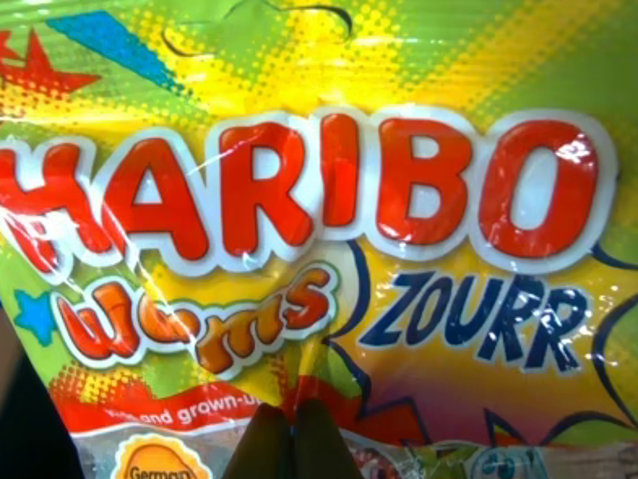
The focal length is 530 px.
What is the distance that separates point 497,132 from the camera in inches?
3.08

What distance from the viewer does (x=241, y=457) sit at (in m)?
0.07

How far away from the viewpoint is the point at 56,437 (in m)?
0.32

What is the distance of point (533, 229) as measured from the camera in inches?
3.18

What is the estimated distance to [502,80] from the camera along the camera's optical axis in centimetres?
7.7

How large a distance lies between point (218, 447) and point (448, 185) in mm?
58

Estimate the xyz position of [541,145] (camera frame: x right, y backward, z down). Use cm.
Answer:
(3.2, -7.9, -1.4)

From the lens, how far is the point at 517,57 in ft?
0.25

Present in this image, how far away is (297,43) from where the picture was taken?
7.6 centimetres

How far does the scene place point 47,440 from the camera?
1.028 ft

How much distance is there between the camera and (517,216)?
0.08 metres

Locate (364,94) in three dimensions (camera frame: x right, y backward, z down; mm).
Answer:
(6, -77, -21)

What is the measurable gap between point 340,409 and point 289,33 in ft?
0.20

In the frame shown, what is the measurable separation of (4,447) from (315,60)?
0.31m

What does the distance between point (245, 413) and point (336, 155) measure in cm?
4.5

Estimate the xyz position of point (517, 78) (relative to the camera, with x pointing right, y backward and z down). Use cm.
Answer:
(2.8, -7.7, -2.3)
